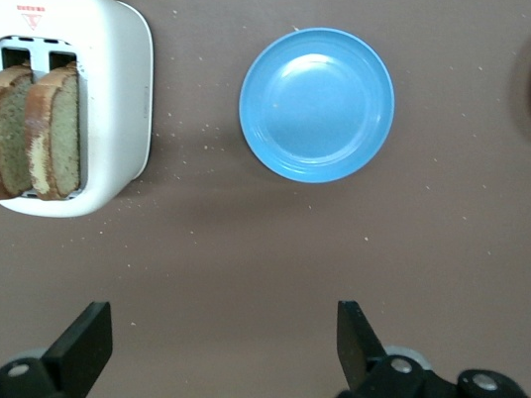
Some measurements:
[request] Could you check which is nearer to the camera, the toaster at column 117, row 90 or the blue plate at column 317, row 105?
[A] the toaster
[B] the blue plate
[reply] [A] the toaster
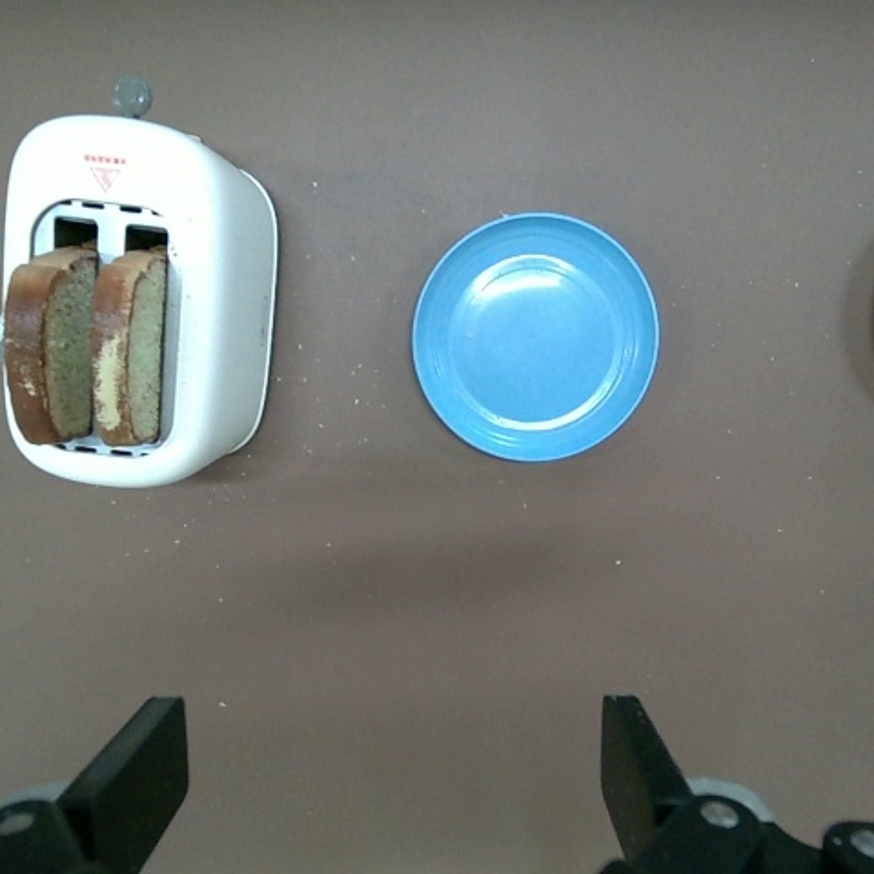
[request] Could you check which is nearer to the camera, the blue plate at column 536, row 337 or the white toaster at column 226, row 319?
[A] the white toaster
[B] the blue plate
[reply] [A] the white toaster
